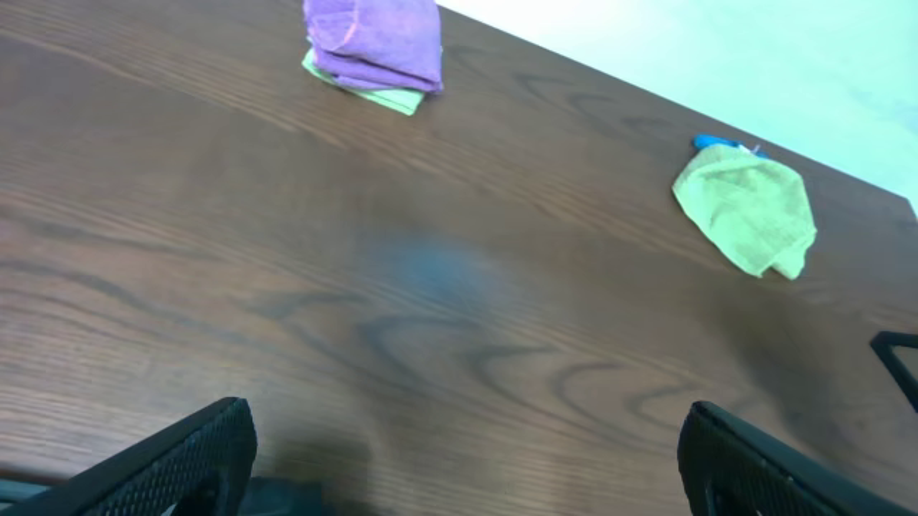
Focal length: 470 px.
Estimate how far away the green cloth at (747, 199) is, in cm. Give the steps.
Real span ≈ 21.8 cm
Edge pixels: (699, 152), (804, 256)
Apparent span = √((804 - 699)² + (256 - 152)²) = 148 px
Depth = focal length · real span / apparent span = 470 · 21.8 / 148 = 69.2 cm
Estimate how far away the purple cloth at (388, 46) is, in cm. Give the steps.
Real span ≈ 14.8 cm
Edge pixels: (314, 46), (439, 46)
Apparent span = 439 - 314 = 125 px
Depth = focal length · real span / apparent span = 470 · 14.8 / 125 = 55.6 cm
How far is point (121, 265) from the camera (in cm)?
42.0
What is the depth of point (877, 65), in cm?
77.4
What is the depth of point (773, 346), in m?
0.631
